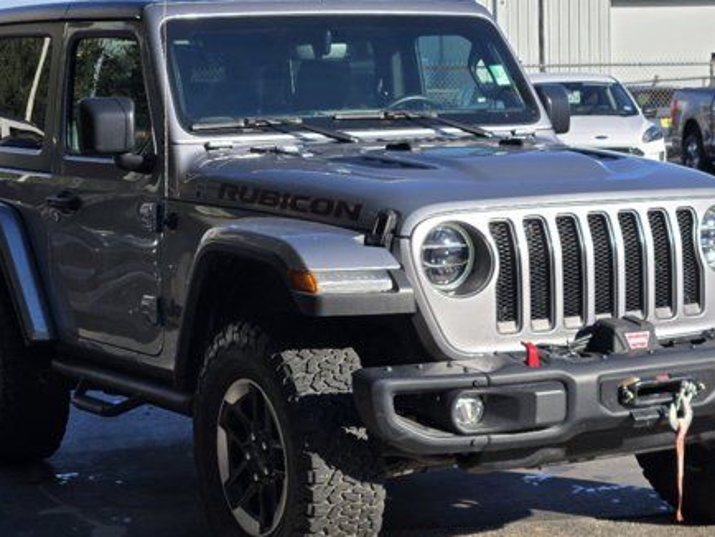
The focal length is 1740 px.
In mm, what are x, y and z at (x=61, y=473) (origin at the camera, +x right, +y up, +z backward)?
(-1296, -899, -7633)

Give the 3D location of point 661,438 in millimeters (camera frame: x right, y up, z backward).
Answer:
(954, -535, -5459)

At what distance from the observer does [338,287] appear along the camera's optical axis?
5109 millimetres

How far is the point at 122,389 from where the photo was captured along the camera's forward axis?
663cm

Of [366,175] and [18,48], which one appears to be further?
[18,48]

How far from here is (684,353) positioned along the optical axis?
17.6ft

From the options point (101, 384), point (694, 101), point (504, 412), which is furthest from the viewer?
point (694, 101)

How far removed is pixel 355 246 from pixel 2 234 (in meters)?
2.51

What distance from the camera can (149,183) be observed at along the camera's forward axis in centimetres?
644

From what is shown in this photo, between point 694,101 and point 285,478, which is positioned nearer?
point 285,478

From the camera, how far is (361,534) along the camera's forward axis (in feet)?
17.6

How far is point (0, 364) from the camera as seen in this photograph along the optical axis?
7437 millimetres

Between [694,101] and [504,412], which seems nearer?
[504,412]

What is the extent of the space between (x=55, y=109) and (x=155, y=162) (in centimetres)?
99

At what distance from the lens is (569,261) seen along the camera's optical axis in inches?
215

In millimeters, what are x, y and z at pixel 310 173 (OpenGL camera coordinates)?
(-157, 316, -5813)

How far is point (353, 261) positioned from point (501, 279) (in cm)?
50

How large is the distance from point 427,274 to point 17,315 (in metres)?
2.64

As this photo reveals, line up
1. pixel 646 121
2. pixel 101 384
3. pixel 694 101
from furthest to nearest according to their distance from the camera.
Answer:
1. pixel 694 101
2. pixel 646 121
3. pixel 101 384

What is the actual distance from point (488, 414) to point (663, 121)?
21.6 metres

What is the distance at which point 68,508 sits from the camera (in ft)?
22.8

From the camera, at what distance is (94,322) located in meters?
6.87

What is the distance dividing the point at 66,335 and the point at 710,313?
2739 millimetres
